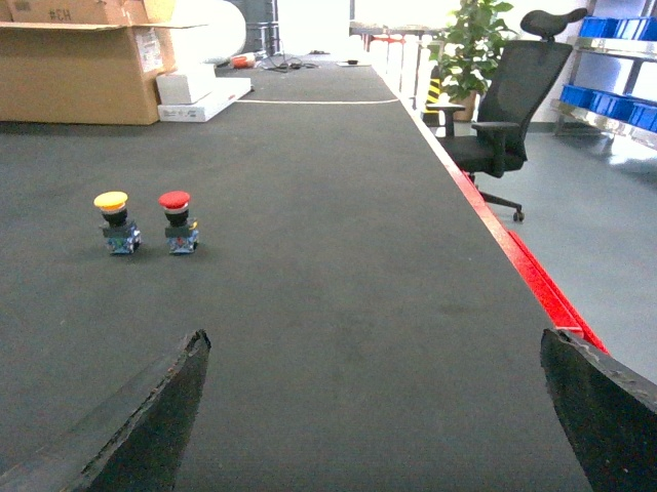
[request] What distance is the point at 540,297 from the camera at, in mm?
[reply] 485 millimetres
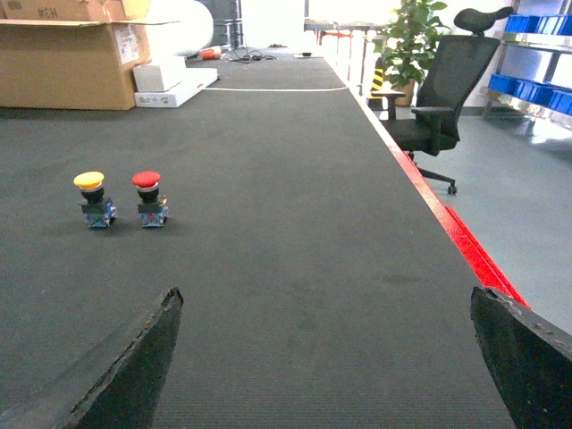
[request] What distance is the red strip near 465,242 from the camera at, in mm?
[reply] 518 millimetres
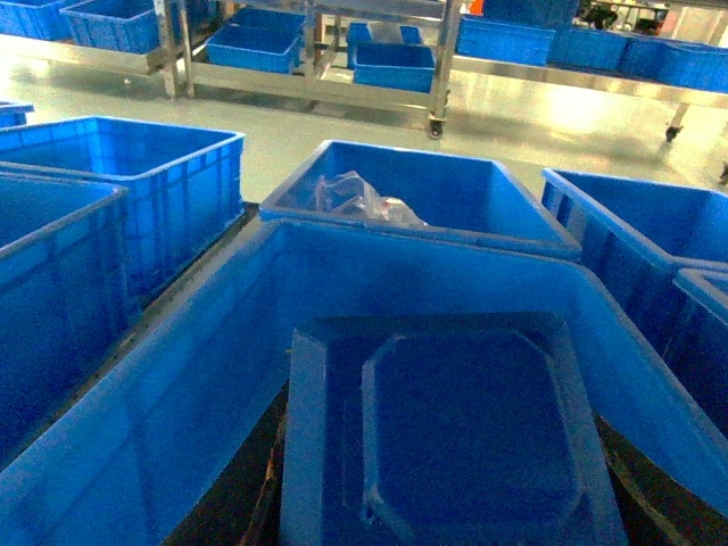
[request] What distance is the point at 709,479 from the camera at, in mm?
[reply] 234 millimetres
